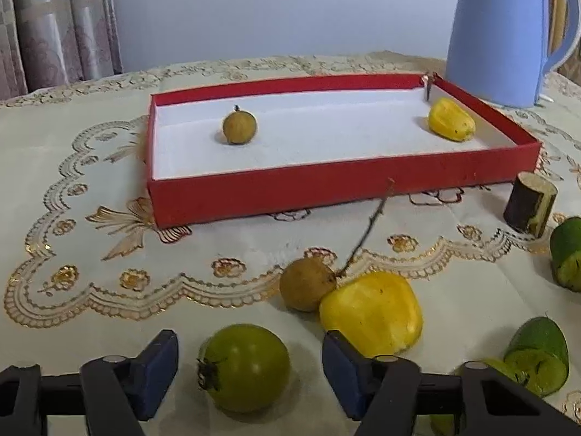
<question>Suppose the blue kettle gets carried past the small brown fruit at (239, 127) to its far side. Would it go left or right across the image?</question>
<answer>Left</answer>
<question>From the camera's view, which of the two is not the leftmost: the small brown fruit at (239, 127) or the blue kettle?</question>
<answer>The blue kettle</answer>
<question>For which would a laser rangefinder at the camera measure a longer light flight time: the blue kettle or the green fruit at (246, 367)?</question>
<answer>The blue kettle</answer>
